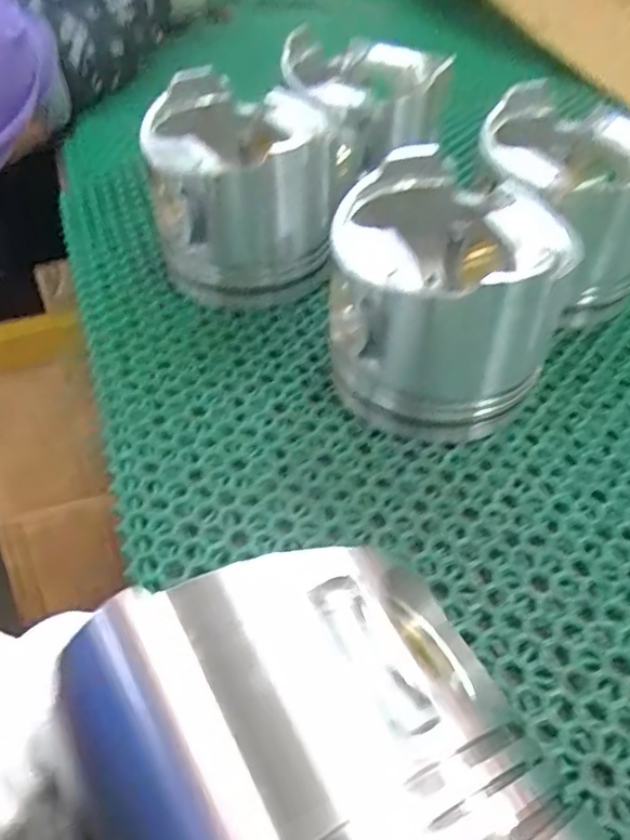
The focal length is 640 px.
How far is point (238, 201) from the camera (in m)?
0.350
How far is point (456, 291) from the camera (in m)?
0.280
